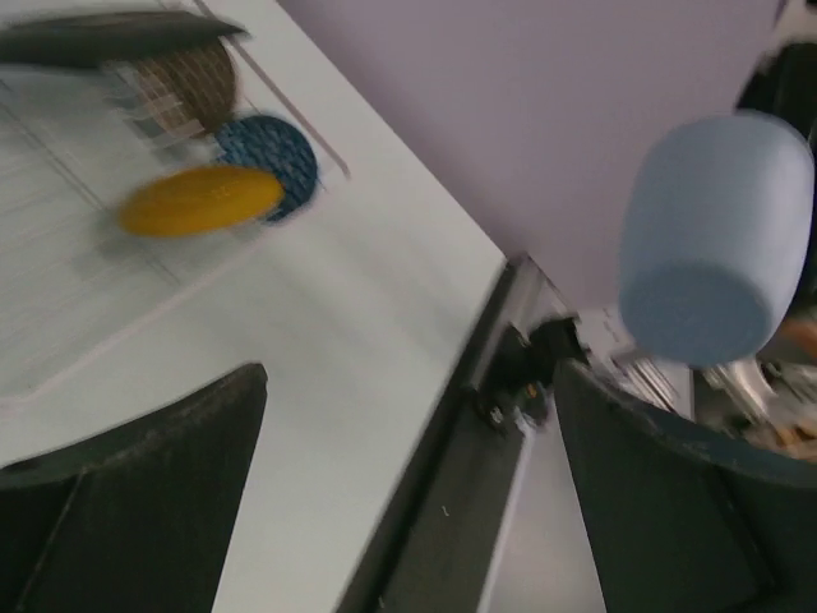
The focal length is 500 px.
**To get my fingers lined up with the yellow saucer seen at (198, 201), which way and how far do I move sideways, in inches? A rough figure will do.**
Left by 7 in.

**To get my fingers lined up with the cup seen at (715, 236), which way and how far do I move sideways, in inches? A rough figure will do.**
Right by 4 in.

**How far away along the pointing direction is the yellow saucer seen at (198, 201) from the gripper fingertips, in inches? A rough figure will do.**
Approx. 10 in.

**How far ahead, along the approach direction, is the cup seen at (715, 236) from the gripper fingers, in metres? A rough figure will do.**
Approx. 0.05 m.

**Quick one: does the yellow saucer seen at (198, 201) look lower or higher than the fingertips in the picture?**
Higher.

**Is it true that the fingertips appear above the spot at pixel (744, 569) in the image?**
Yes.

